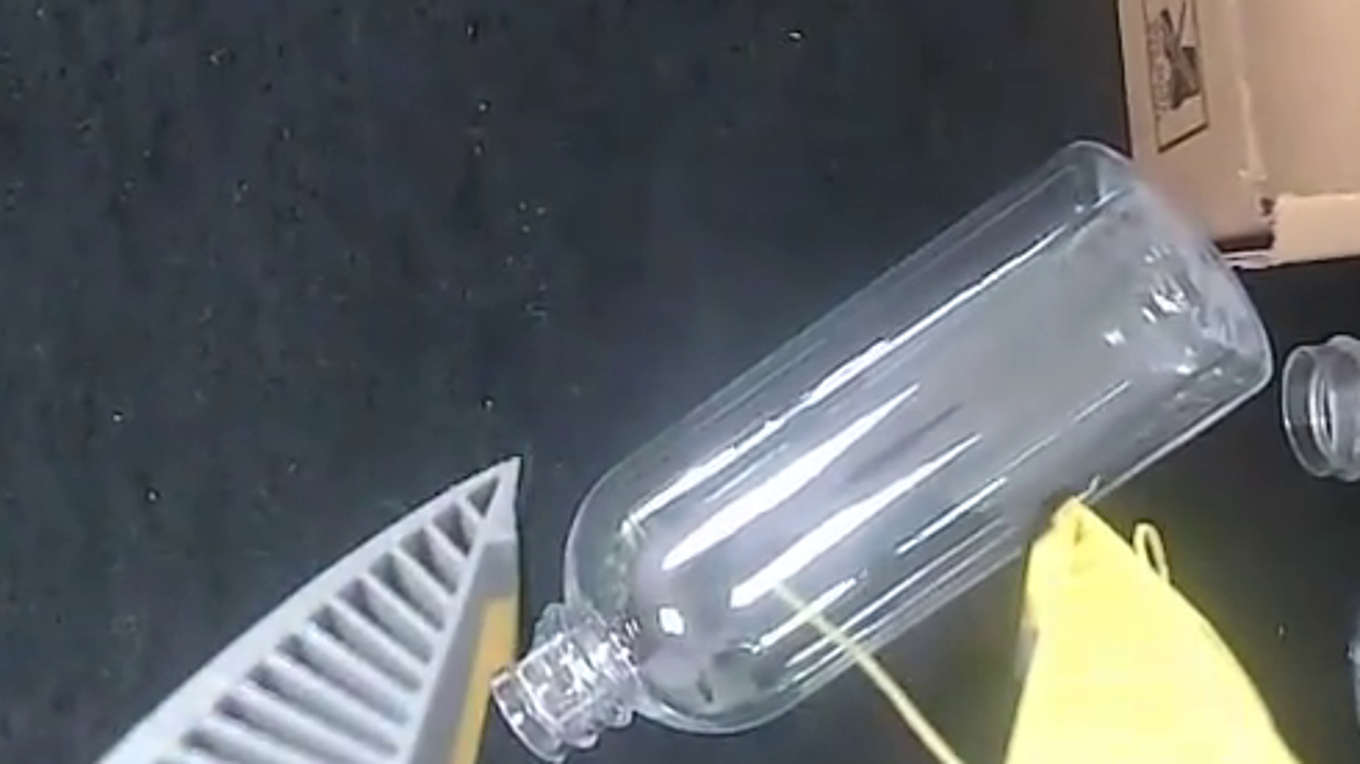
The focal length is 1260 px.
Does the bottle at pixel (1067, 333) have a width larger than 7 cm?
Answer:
No
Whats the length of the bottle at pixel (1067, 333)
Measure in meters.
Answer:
Approx. 0.114 m
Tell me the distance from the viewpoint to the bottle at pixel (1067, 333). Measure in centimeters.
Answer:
Approx. 15.2 cm
